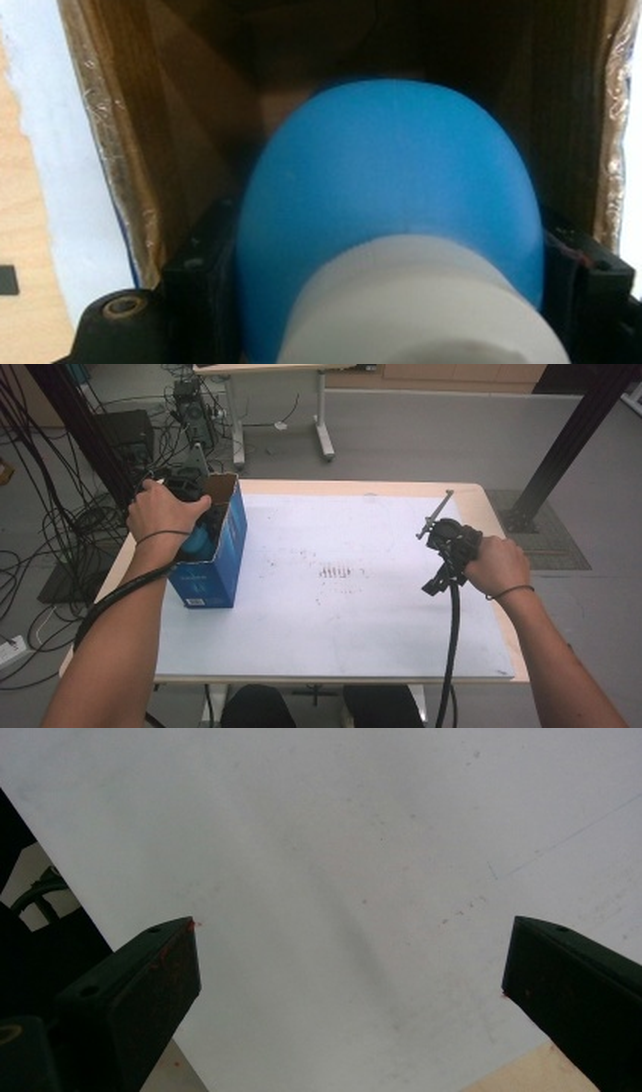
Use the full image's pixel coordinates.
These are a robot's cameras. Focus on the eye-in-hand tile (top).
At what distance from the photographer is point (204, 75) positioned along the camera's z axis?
0.144 meters

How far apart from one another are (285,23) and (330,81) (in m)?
0.037

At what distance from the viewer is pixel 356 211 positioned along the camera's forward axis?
0.071 m

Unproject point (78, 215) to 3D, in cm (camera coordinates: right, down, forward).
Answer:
(-14.9, 2.1, 27.1)

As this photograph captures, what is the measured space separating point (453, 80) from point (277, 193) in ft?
0.417

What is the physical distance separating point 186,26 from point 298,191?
0.268ft

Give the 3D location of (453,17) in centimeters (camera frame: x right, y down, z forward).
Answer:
(5.2, -6.4, 17.1)

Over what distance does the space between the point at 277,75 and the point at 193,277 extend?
0.178 metres

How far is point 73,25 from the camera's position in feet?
0.259

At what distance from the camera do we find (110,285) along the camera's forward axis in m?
0.281

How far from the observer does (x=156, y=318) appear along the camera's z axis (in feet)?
0.215

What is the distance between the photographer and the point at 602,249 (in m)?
0.071

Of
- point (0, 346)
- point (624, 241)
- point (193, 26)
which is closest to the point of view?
point (193, 26)

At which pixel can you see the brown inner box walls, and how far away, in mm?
[168,102], 110 mm

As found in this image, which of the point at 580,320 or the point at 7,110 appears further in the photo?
the point at 7,110

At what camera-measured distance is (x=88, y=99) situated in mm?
82

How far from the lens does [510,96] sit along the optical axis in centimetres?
12.3

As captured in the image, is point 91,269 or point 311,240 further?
point 91,269
